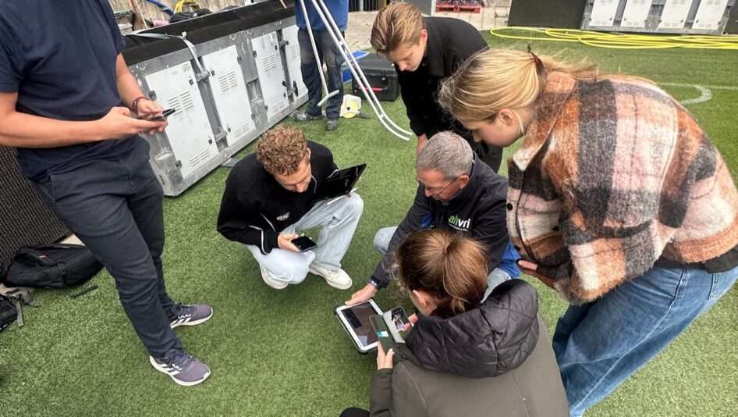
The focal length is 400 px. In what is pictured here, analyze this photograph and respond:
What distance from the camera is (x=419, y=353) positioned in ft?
3.78

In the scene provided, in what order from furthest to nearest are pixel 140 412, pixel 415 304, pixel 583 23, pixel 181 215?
1. pixel 583 23
2. pixel 181 215
3. pixel 140 412
4. pixel 415 304

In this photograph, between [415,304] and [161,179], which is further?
[161,179]

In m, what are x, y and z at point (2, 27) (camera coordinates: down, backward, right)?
(-0.52, -1.15, -1.06)

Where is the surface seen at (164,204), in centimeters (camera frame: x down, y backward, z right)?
(-3, -338, -174)

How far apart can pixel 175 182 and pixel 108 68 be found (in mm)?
1997

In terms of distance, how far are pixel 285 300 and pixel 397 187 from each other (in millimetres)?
1510

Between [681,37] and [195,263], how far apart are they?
8.80 m

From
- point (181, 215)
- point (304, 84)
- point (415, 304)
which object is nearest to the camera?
point (415, 304)

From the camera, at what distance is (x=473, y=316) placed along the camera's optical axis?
107 cm

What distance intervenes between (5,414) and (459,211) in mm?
2403

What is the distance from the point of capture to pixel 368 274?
2.67 m

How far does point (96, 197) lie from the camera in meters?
1.49

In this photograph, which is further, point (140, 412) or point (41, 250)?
point (41, 250)

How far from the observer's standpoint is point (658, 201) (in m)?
0.95

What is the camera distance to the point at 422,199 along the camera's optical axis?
218 centimetres

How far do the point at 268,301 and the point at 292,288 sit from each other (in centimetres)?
17

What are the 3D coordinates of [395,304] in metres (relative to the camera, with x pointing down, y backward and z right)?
(0.59, -2.42, 0.16)

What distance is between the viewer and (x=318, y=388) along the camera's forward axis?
1994mm

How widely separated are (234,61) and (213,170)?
107cm

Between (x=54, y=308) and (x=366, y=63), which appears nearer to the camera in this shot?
(x=54, y=308)

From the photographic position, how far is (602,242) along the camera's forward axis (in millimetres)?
1008

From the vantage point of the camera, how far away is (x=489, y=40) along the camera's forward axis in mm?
7395
